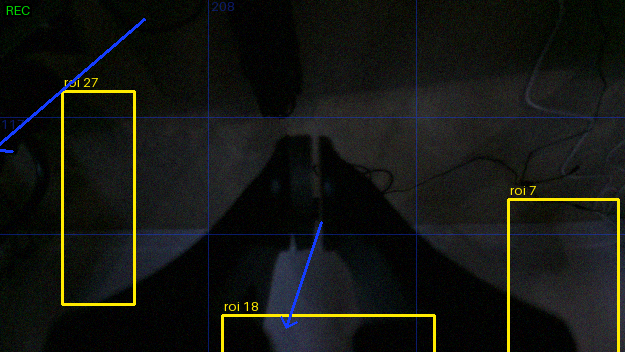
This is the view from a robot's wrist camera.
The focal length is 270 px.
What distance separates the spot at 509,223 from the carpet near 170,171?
1309 mm

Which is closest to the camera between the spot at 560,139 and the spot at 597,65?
the spot at 597,65

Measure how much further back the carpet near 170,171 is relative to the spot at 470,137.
121 mm

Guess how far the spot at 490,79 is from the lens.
644 mm

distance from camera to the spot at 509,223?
1085 mm

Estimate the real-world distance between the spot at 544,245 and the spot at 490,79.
796 mm

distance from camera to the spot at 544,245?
1034 mm

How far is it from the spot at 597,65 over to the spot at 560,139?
227 mm

